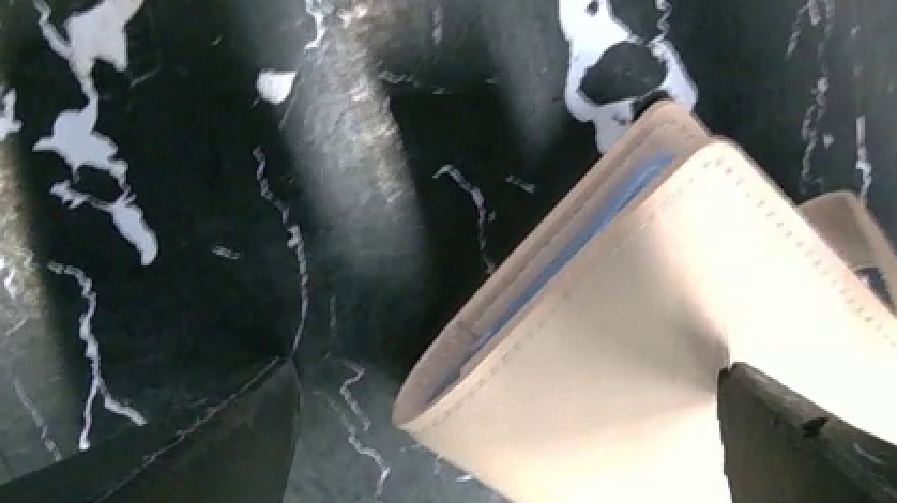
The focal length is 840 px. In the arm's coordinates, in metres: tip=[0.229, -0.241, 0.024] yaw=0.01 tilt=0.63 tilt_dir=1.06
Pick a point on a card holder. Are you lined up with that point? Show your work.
Card holder: pixel (673, 270)
Going straight down, the gripper lands at: (501, 381)
Error right in the image ≈ 0.025 m
Error up in the image ≈ 0.022 m
Image right, in the arm's axes = (cos(yaw), sin(yaw)) = (cos(0.01), sin(0.01)) = (1.000, 0.010)
Image up, in the arm's axes = (-sin(yaw), cos(yaw)) = (-0.010, 1.000)
Move = error right × image right + error up × image up = 0.025 × (1.000, 0.010) + 0.022 × (-0.010, 1.000) = (0.025, 0.022) m
Goal = tip + move = (0.229, -0.241) + (0.025, 0.022) = (0.254, -0.219) m
Distance to move = √(0.025² + 0.022²) = 0.033 m
Lined up (within 0.02 m)? 0.033 ≥ 0.02, so no
